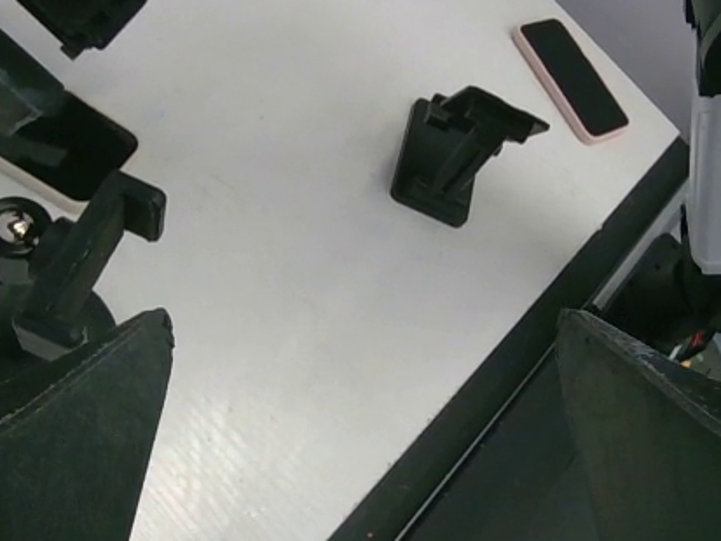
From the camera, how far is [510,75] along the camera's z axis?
685 mm

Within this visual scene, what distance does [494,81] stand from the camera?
673 mm

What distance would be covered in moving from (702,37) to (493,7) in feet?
1.50

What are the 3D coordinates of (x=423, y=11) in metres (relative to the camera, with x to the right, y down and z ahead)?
(0.063, -0.258, 0.672)

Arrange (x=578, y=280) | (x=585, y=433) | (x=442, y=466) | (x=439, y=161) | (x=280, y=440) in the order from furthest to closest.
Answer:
(x=578, y=280) → (x=439, y=161) → (x=442, y=466) → (x=280, y=440) → (x=585, y=433)

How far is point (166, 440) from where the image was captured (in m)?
0.42

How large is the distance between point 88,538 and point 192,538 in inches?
12.63

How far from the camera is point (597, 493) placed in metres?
0.12

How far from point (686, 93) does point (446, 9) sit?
0.32 m

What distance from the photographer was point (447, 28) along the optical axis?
676 millimetres

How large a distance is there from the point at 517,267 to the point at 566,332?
1.485 ft

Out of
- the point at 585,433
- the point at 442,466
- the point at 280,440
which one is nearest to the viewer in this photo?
the point at 585,433

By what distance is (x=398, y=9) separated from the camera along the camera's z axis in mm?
658

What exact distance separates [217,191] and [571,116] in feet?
1.26

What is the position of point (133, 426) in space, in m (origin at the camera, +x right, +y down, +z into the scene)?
(-0.042, 0.029, 0.127)

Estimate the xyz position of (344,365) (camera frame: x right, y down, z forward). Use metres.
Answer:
(-0.011, 0.066, 0.485)

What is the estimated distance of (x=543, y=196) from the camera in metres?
0.63

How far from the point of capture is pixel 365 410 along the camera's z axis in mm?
478

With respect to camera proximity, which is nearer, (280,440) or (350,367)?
(280,440)

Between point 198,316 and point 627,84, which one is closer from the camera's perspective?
point 198,316

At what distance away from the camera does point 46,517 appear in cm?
9.4

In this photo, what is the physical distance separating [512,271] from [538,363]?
0.265 ft

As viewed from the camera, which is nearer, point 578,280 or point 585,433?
point 585,433
